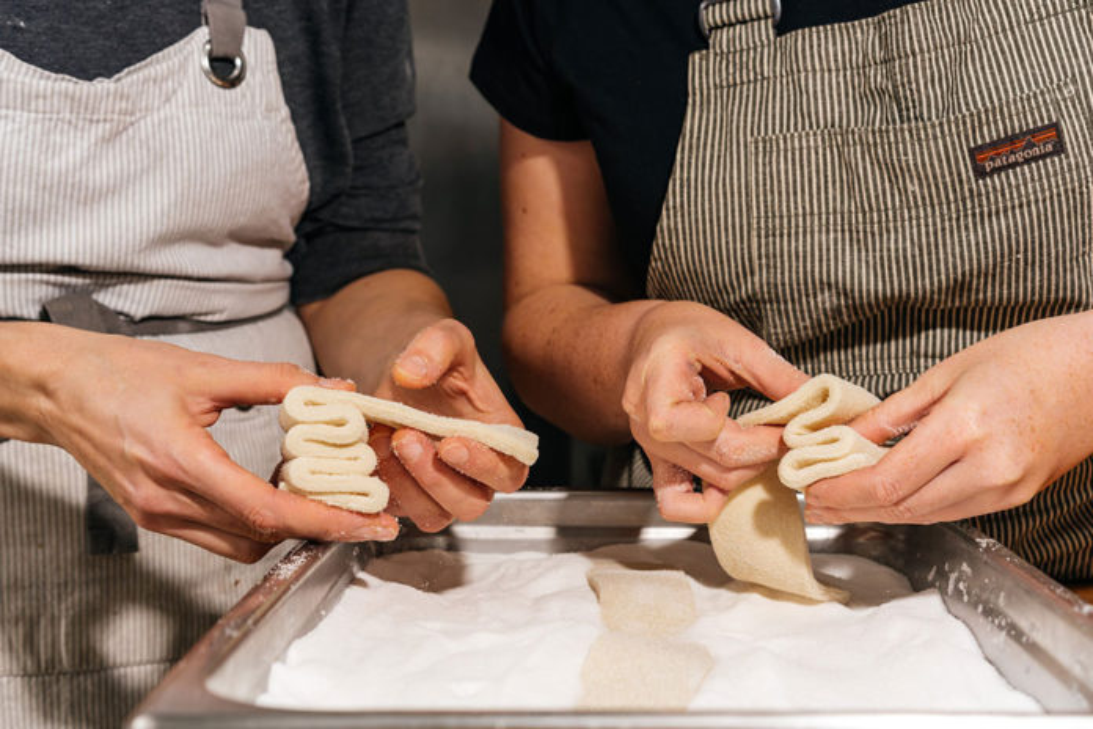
Does the accordion folded dough at column 347, row 450 or the surface at column 541, row 195 sit farther from the camera?
Answer: The surface at column 541, row 195
Estimate, in the real 3D scene, the distance from the accordion folded dough at column 347, row 450 to the surface at column 541, row 195.
Answer: 12.2 inches
Distance of the surface at column 241, row 437 from the lens?
Answer: 32.0 inches
From this vantage point, how far off is the surface at column 118, row 388?
Answer: 25.6 inches
